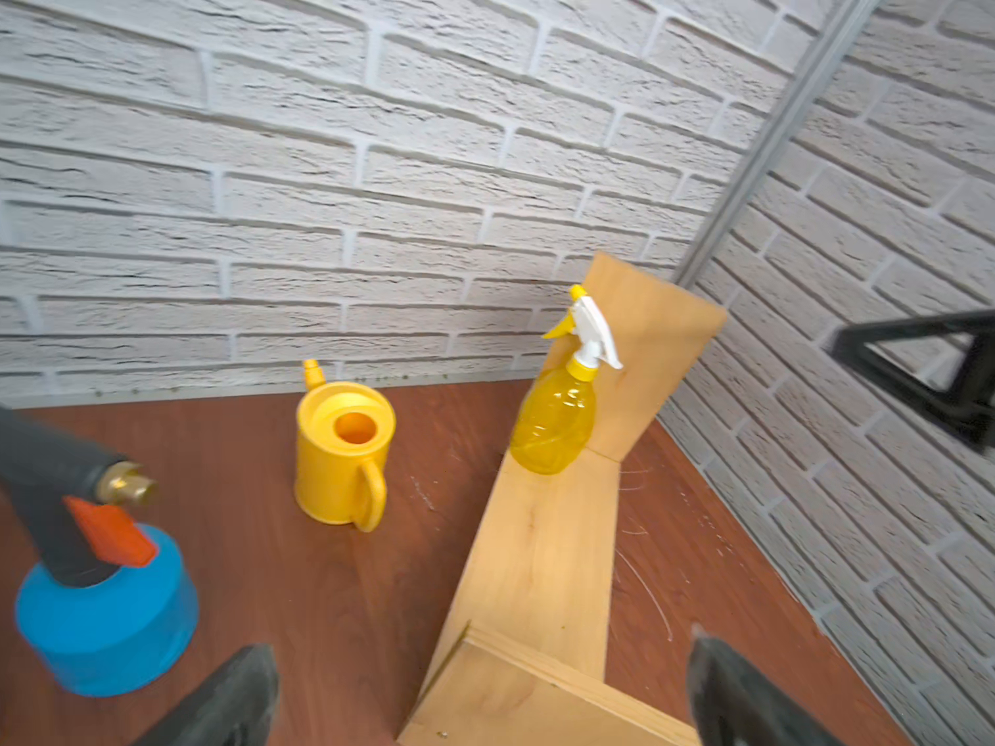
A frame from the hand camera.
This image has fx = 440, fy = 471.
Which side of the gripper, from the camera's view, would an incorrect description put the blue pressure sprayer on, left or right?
Right

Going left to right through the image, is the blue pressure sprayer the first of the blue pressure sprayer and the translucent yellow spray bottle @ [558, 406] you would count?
Yes

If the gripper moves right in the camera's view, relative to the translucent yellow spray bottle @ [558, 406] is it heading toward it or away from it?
Toward it

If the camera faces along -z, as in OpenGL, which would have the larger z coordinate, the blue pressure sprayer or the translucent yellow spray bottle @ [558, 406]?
The blue pressure sprayer

